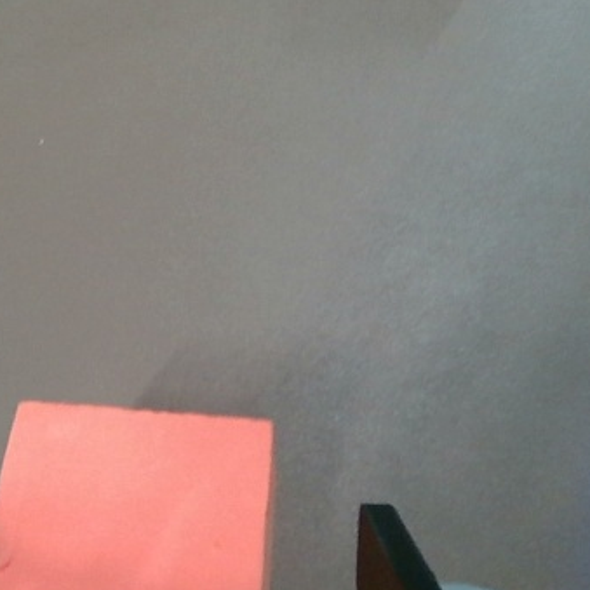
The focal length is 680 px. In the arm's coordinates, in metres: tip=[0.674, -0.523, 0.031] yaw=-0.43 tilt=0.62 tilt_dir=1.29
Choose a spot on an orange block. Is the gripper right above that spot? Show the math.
Orange block: pixel (131, 545)
Where the gripper would land: (161, 537)
Gap right in the picture ≈ -0.001 m
Gap up in the picture ≈ -0.005 m
Picture right, in the arm's axes = (cos(yaw), sin(yaw)) = (cos(-0.43), sin(-0.43)) = (0.909, -0.417)
Picture up, in the arm's axes = (-sin(yaw), cos(yaw)) = (0.417, 0.909)
Move = gap right · picture right + gap up · picture up = -0.001 · (0.909, -0.417) + (-0.005) · (0.417, 0.909) = (-0.003, -0.004) m
Target = tip + move = (0.674, -0.523) + (-0.003, -0.004) = (0.671, -0.527) m
Distance to move = √((-0.003)² + (-0.004)²) = 0.005 m
Lined up (within 0.02 m)? 0.005 < 0.02, so yes
